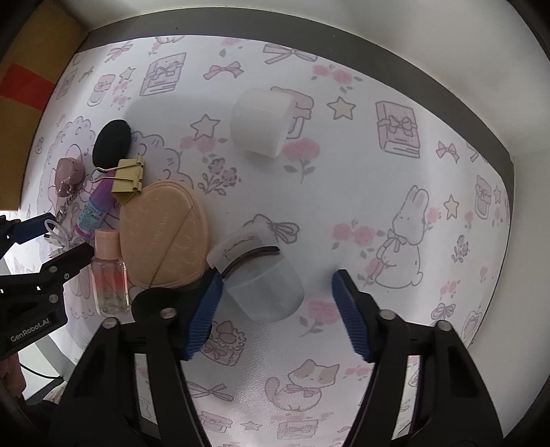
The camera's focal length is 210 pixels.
- What distance is the surface at (369, 212) from the camera at?
- 124 millimeters
- Camera distance of the surface at (361, 304)?
- 81 millimeters
- Between the surface at (162, 332) and the surface at (375, 279), what's closest to the camera?
- The surface at (162, 332)
- Could you check if the surface at (258, 83) is closer to the camera than 200 millimeters? (Y/N)
- Y
- distance camera the surface at (437, 178)
- 126 millimeters
